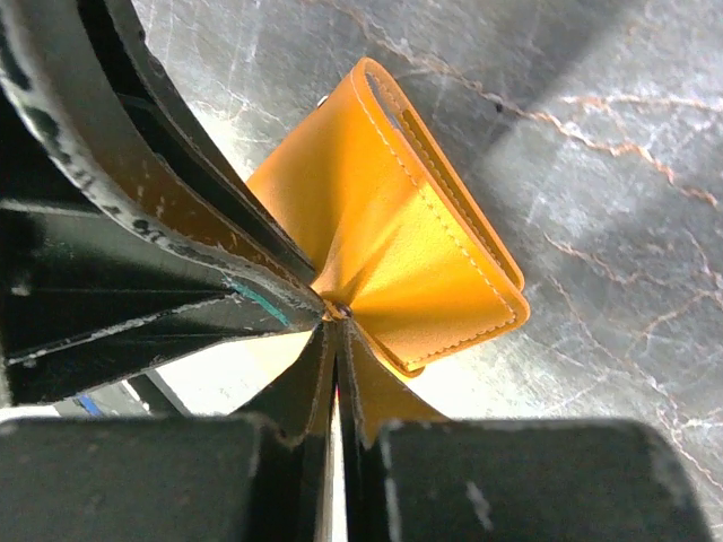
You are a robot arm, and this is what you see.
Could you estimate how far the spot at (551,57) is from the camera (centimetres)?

Roughly 11.0 cm

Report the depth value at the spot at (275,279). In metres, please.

Roughly 0.118 m

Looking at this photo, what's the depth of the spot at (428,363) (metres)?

Roughly 0.139 m

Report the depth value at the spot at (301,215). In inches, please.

Roughly 5.5 in

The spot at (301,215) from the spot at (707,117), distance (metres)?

Roughly 0.097 m

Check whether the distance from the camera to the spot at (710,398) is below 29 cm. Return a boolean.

True

